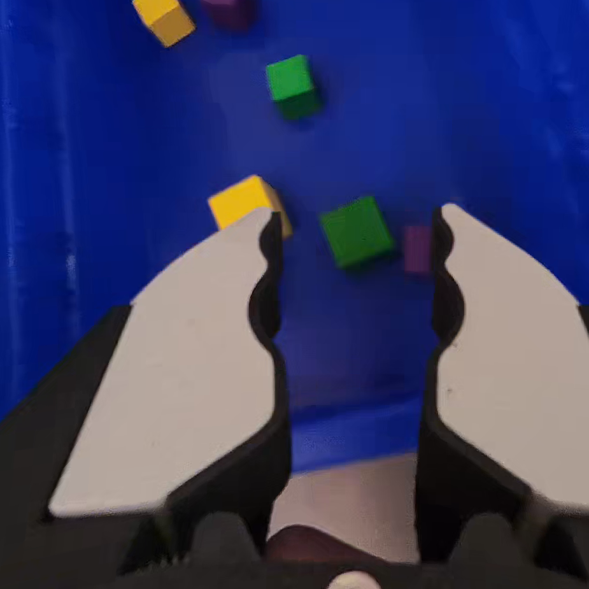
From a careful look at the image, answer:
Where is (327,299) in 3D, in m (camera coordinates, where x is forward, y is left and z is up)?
(0.239, -0.017, -0.001)

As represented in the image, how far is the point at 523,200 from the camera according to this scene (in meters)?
0.206

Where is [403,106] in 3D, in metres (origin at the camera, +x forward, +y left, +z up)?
(0.240, -0.055, 0.094)

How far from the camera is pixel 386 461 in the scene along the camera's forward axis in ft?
0.735

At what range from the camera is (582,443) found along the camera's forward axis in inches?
2.60

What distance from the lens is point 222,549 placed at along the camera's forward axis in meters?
0.061

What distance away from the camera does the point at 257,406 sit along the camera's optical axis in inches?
3.03

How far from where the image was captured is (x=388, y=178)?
0.779ft

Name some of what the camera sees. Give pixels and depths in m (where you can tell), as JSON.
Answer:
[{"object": "green cube", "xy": [356, 232], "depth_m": 0.213}, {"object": "yellow cube", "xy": [243, 200]}, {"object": "purple cube", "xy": [415, 248], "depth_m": 0.209}]

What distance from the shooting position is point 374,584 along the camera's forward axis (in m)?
0.053

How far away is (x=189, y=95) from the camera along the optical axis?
27.7cm
